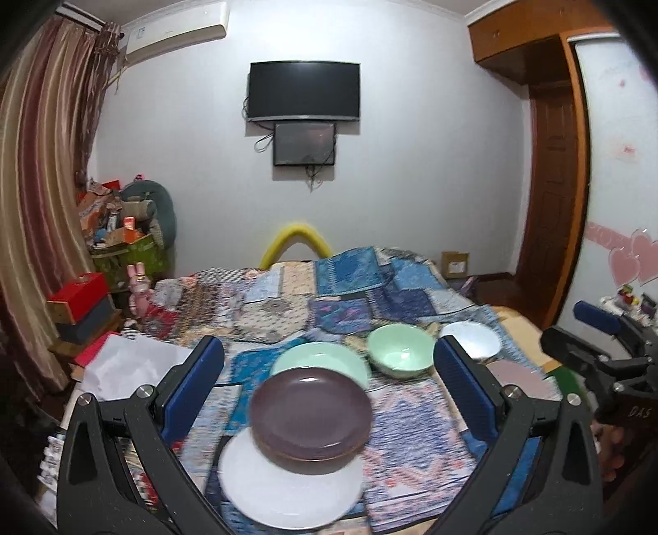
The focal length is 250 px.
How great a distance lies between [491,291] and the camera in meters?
2.033

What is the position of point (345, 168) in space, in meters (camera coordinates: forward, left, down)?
(1.620, -0.106, -0.659)

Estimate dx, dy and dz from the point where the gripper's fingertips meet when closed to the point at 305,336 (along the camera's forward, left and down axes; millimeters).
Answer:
(434, 55, 126)

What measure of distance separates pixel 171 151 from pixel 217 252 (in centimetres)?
82.7

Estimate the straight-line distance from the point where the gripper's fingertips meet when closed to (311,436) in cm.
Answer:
28.5

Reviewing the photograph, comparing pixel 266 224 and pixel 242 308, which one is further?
pixel 266 224

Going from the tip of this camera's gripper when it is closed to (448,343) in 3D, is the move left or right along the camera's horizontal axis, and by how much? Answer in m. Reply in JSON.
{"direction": "right", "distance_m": 0.052}

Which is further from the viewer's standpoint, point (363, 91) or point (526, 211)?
point (526, 211)

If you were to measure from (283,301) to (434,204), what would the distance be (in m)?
1.500

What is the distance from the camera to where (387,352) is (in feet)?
1.659

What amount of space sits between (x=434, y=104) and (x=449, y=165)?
49.4 cm

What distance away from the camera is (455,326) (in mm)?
534

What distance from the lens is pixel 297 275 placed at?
1006 millimetres

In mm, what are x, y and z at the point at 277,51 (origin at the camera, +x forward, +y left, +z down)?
(1242, 359, -1472)

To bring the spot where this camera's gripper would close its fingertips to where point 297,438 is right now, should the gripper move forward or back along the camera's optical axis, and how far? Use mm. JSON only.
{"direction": "forward", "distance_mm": 176}

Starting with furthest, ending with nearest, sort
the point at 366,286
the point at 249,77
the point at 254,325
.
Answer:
the point at 249,77
the point at 366,286
the point at 254,325

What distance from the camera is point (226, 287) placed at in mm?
1033

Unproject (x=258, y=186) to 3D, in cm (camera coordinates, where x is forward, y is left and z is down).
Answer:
(158.4, 47.7, -53.0)

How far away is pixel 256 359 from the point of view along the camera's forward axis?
0.510 m

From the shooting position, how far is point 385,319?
0.653 metres

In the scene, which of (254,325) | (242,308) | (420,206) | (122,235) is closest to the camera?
(254,325)

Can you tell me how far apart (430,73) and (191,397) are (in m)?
2.182

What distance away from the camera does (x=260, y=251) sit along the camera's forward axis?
174.2 centimetres

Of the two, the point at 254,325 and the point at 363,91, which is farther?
the point at 363,91

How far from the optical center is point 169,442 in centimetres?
5.5

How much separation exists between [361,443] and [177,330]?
0.778 meters

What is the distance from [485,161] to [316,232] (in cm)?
154.9
